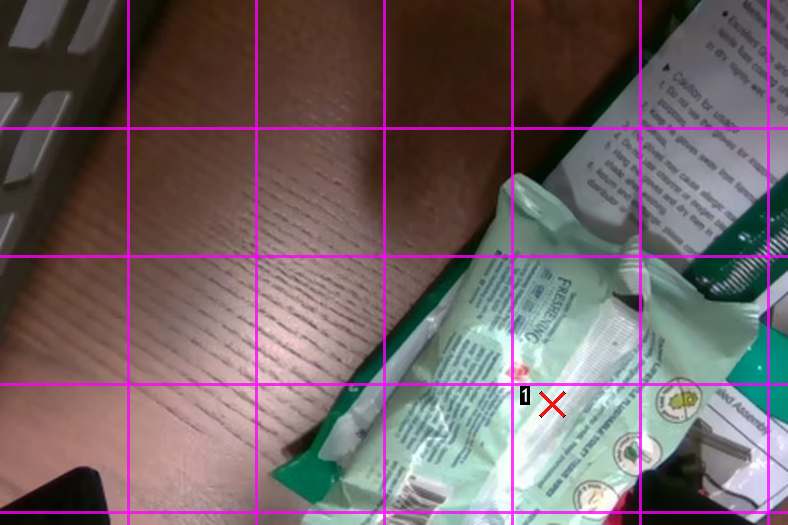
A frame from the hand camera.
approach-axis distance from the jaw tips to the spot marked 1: 6.4 centimeters
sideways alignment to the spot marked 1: Right 5.6 centimeters
